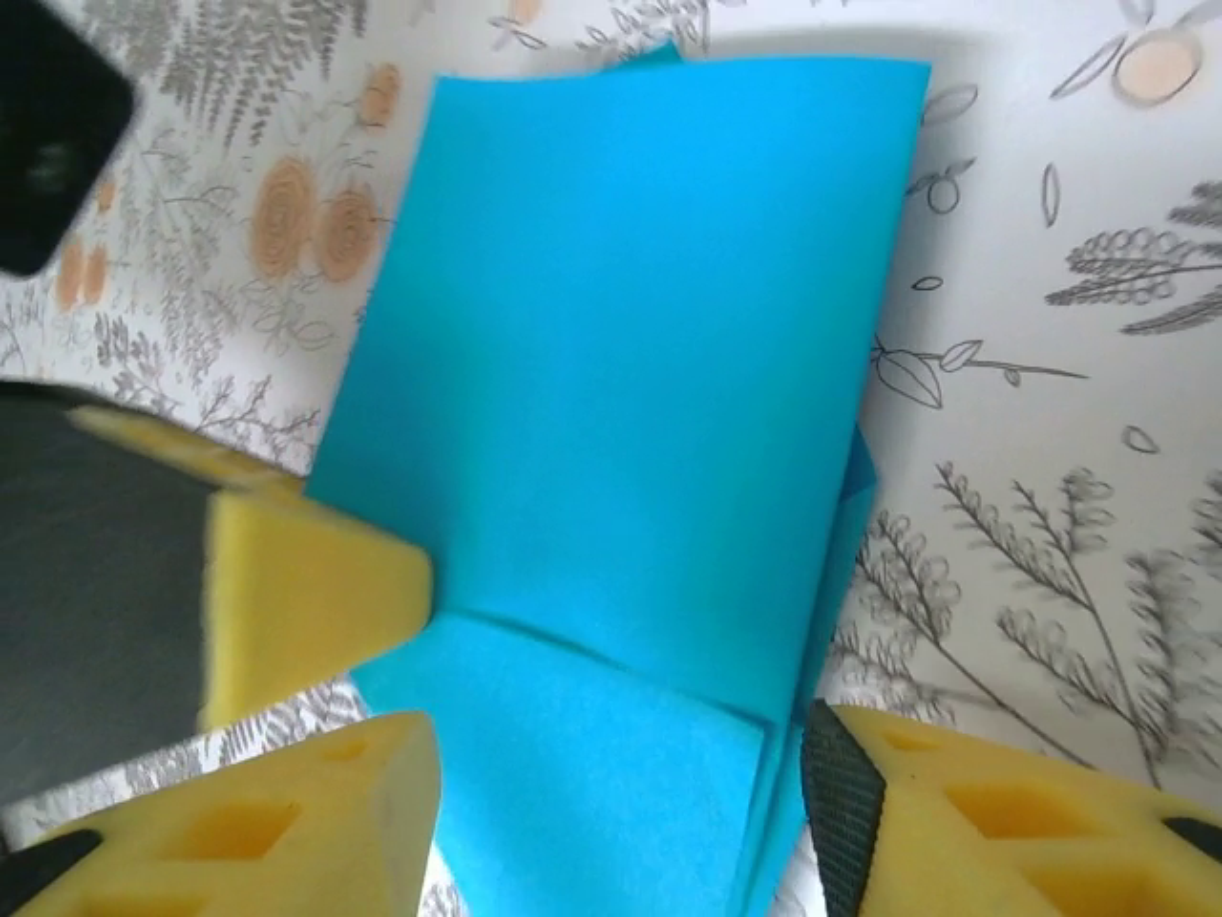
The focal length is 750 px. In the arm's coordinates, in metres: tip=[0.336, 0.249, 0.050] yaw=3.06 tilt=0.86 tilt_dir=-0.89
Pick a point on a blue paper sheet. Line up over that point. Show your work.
Blue paper sheet: pixel (600, 392)
Where the gripper would land: (742, 704)
Offset right in the picture ≈ -0.021 m
Offset up in the picture ≈ 0.052 m
Picture right, in the arm's axes = (cos(yaw), sin(yaw)) = (cos(3.06), sin(3.06)) = (-0.997, 0.082)
Picture up, in the arm's axes = (-sin(yaw), cos(yaw)) = (-0.082, -0.997)
Move = offset right · picture right + offset up · picture up = -0.021 · (-0.997, 0.082) + 0.052 · (-0.082, -0.997) = (0.017, -0.054) m
New position = tip + move = (0.336, 0.249) + (0.017, -0.054) = (0.353, 0.195) m
Length of the move = √(0.017² + (-0.054)²) = 0.057 m
Lined up before the move (within 0.02 m)? 0.057 ≥ 0.02, so no
